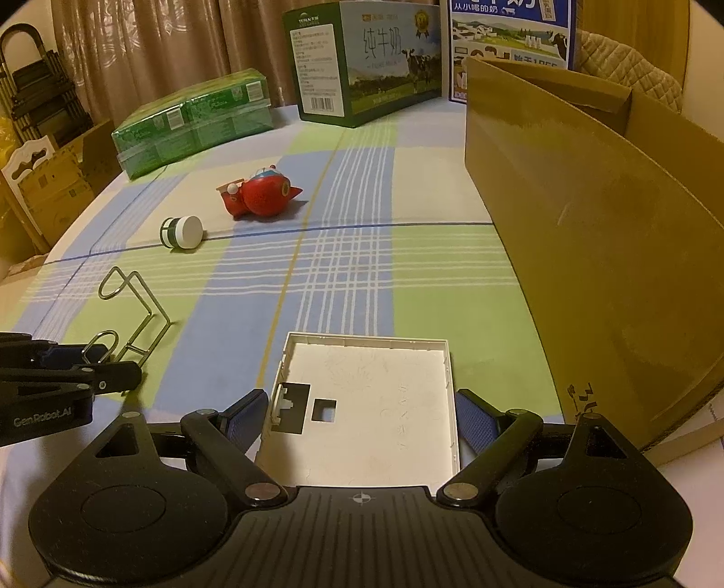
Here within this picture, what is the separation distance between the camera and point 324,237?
0.271m

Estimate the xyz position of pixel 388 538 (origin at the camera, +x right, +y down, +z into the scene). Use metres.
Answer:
(0.004, 0.036, 0.046)

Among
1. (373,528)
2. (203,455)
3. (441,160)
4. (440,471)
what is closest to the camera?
(373,528)

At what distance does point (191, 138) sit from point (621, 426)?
594 mm

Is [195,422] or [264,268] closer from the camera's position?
[195,422]

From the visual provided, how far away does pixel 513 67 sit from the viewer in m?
0.241

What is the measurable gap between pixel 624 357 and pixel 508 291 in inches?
4.77

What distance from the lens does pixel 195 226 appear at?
0.281m

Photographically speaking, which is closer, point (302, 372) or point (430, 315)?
point (302, 372)

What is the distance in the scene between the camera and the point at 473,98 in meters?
0.255

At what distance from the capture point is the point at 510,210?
21.5 centimetres

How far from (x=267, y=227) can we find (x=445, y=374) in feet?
0.695

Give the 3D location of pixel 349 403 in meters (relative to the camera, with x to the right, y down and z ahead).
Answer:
(-0.006, 0.039, 0.145)

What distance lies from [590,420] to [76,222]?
631 mm

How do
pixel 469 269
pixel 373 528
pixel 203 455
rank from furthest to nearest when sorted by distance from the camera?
pixel 469 269 → pixel 203 455 → pixel 373 528

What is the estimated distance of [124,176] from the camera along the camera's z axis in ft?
1.515

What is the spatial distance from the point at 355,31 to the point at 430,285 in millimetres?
389

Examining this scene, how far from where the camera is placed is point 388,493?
0.058 m

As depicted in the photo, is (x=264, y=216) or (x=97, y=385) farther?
(x=264, y=216)

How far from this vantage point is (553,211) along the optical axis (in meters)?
0.148

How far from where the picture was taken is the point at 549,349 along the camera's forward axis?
169 millimetres

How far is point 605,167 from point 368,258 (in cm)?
17.7

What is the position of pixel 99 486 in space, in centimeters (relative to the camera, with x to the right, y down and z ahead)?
(-5.2, 3.4, 4.6)
